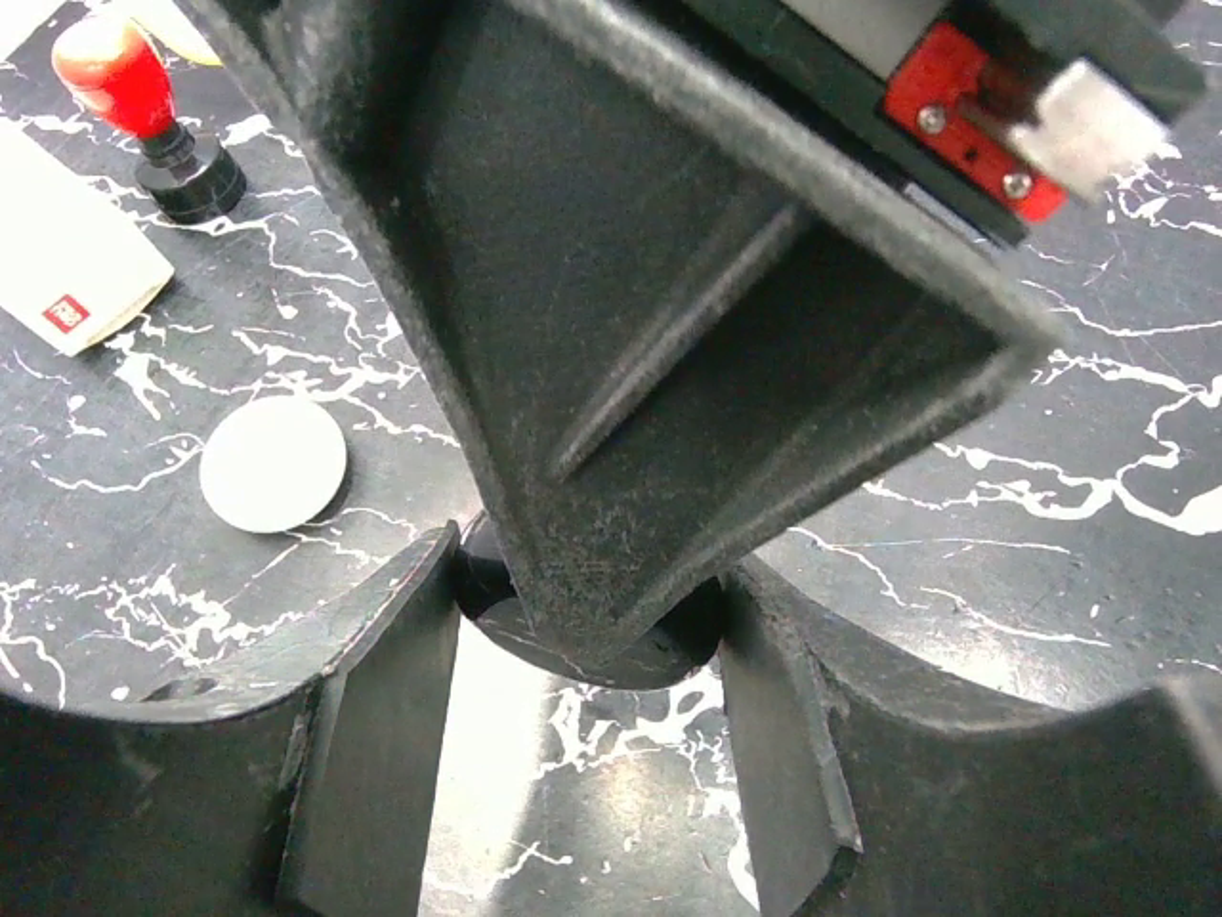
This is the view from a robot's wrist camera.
<question>What does the white disc at (273, 463) measure across? Round it.</question>
<answer>approx. 5 centimeters</answer>
<question>How far back from the lens is the white disc at (273, 463)? Round it.</question>
<answer>approx. 26 centimeters</answer>
